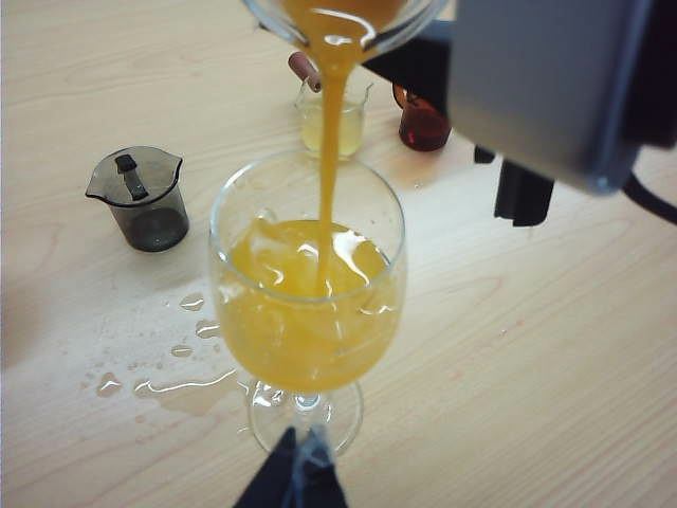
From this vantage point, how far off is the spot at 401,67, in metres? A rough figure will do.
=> The distance from the camera to the spot at 401,67 is 0.14 m.
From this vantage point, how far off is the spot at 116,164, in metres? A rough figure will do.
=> The distance from the camera to the spot at 116,164 is 0.36 m.
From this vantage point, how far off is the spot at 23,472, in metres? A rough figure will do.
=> The distance from the camera to the spot at 23,472 is 0.29 m.
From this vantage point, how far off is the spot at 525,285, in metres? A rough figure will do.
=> The distance from the camera to the spot at 525,285 is 0.39 m.
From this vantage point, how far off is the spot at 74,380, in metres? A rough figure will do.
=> The distance from the camera to the spot at 74,380 is 0.32 m.
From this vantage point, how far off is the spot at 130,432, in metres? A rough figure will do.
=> The distance from the camera to the spot at 130,432 is 0.30 m.
